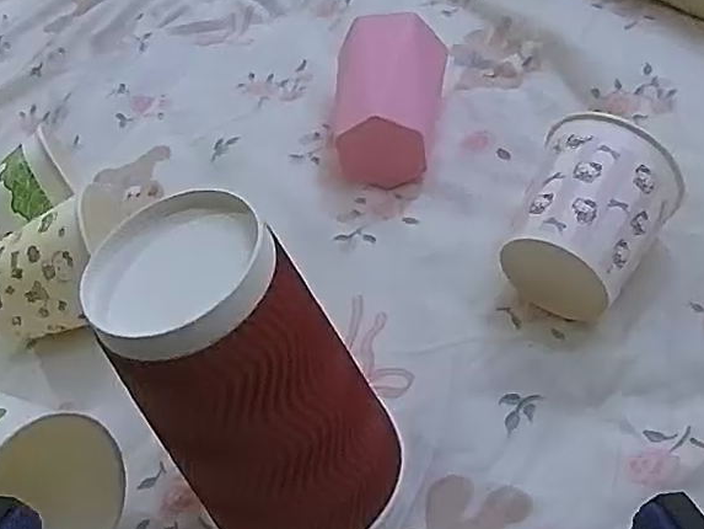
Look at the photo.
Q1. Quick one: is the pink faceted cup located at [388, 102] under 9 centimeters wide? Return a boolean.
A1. True

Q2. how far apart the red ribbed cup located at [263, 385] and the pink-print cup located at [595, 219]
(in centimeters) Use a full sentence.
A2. The direct distance between the red ribbed cup located at [263, 385] and the pink-print cup located at [595, 219] works out to 15.9 centimeters.

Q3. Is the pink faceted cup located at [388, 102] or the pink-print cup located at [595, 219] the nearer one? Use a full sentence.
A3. From the camera's viewpoint, the closer of the pink faceted cup located at [388, 102] and the pink-print cup located at [595, 219] is the pink-print cup.

